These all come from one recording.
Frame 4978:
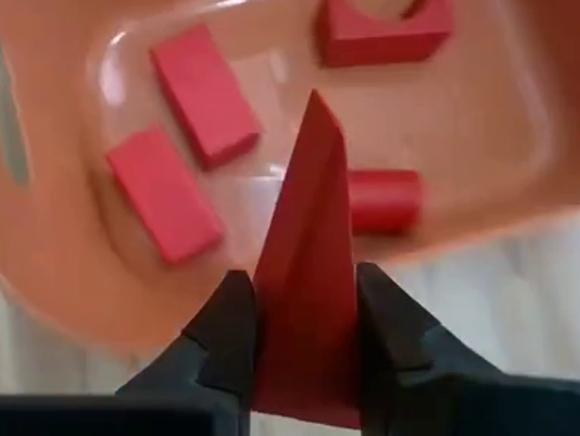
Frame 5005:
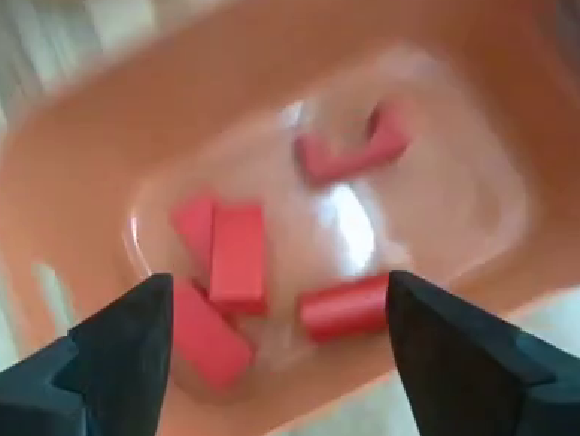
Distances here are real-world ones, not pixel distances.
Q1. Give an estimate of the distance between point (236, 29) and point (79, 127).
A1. approx. 3.5in

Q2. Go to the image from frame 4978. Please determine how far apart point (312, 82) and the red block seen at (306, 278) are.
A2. approx. 7.8in

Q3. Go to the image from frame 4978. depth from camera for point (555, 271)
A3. approx. 10.7in

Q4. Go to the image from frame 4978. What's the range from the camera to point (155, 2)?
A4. approx. 9.7in

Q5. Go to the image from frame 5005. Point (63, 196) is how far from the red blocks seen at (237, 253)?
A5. approx. 3.8in

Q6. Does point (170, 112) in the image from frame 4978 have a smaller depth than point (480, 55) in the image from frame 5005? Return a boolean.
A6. true

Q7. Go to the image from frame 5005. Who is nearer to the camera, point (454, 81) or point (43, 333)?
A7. point (43, 333)

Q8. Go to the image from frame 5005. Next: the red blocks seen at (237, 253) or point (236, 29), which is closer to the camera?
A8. point (236, 29)

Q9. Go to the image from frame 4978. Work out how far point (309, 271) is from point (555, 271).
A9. approx. 9.2in

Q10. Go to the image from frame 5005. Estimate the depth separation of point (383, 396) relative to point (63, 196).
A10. approx. 1.9in

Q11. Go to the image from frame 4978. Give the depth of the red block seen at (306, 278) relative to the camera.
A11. approx. 3.2in

